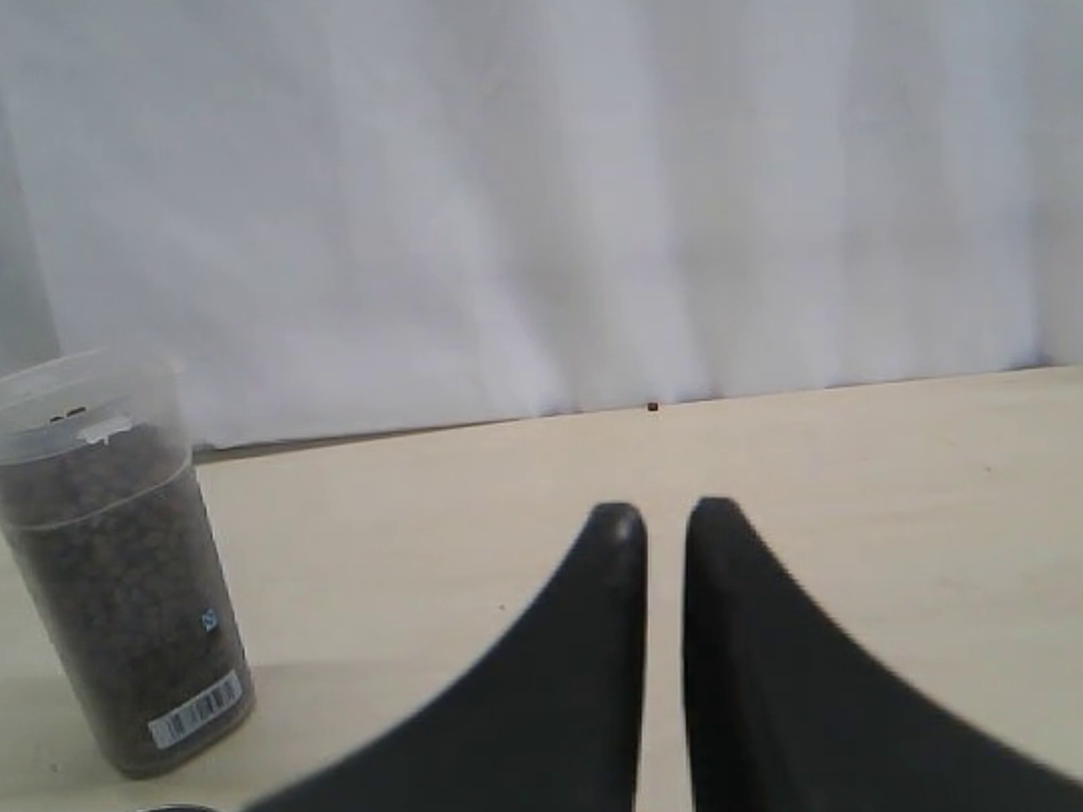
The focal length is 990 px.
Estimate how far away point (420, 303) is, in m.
0.694
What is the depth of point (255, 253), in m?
0.672
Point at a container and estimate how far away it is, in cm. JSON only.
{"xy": [95, 492], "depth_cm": 38.0}
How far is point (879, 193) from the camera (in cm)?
68.5
